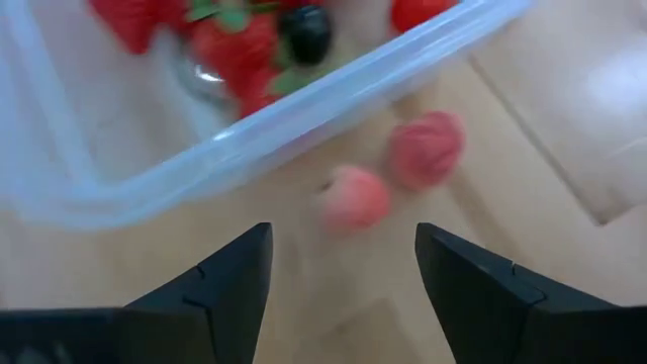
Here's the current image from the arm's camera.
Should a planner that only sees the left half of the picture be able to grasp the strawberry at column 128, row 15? yes
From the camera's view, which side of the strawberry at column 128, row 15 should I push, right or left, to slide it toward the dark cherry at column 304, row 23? left
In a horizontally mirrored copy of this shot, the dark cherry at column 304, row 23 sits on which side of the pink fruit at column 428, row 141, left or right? right
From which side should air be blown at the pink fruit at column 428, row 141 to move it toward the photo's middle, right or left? right
